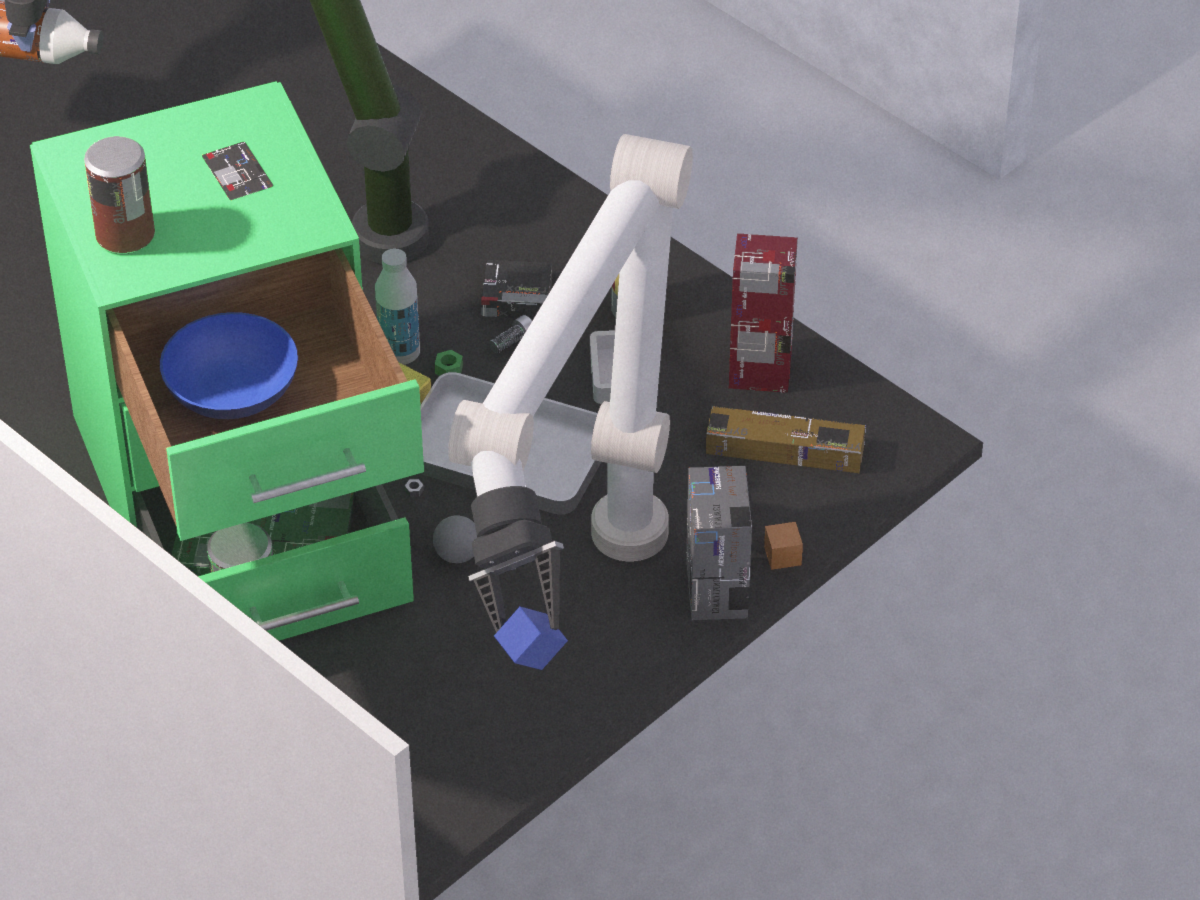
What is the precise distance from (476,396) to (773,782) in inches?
39.44

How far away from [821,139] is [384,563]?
2.203 meters

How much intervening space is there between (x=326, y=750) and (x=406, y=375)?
72.8 centimetres

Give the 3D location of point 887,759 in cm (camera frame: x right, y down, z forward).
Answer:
(42.0, 45.2, 507.2)

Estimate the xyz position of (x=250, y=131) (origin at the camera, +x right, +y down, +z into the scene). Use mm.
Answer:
(-401, -366, 3984)

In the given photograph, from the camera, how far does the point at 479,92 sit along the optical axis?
6.094 m

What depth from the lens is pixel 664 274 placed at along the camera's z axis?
3893 millimetres

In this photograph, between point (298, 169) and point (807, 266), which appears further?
point (807, 266)

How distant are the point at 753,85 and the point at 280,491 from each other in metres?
2.577

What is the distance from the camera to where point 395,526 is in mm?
3971

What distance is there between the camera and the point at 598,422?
13.142 ft

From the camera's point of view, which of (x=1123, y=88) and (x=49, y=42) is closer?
(x=49, y=42)

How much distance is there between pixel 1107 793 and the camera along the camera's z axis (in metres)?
5.028

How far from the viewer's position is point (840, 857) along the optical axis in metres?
4.950

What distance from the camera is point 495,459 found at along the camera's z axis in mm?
3740

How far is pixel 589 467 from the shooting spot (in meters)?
4.198

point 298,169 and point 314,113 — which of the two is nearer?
point 298,169
